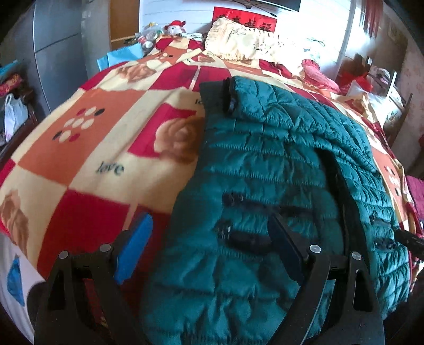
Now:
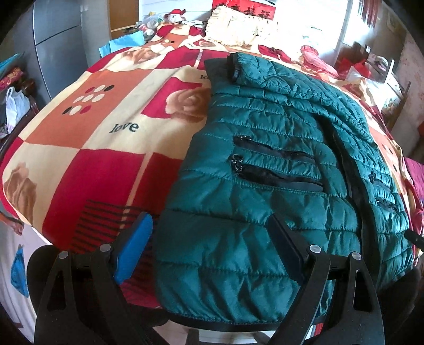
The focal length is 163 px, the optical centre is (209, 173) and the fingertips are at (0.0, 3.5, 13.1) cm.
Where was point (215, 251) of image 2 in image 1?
[196, 322]
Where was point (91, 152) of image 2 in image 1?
[77, 194]
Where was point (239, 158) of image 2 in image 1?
[228, 223]
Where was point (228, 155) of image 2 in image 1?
[215, 221]
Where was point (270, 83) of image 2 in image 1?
[270, 117]
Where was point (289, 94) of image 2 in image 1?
[290, 128]
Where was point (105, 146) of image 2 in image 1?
[90, 189]
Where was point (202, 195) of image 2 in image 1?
[184, 271]
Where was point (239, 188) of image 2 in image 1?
[223, 263]
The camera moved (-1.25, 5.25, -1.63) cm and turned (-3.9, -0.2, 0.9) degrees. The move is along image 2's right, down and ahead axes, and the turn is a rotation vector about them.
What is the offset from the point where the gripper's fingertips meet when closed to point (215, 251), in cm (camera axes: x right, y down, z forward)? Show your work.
Match in image 1: (196, 322)
Lens distortion: too large to triangulate
Depth by eye ≈ 11.0 cm
Right of the camera ≈ 0.4 cm
Down from the camera ≈ 5.7 cm
Offset = (right, down, depth) - fingertips = (0.4, 5.7, 11.0) - (0.0, 3.5, 13.1) = (0.4, 2.2, -2.1) cm
Between the fingers? maybe
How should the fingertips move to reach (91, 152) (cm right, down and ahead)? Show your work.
Match in image 1: (77, 194)
Lens distortion: too large to triangulate
Depth by eye ≈ 19.6 cm
Right of the camera ≈ -17.7 cm
Down from the camera ≈ -3.0 cm
Offset = (right, down, depth) - fingertips = (-17.7, -3.0, 19.6) - (0.0, 3.5, 13.1) = (-17.7, -6.5, 6.5) cm
Between the fingers? no
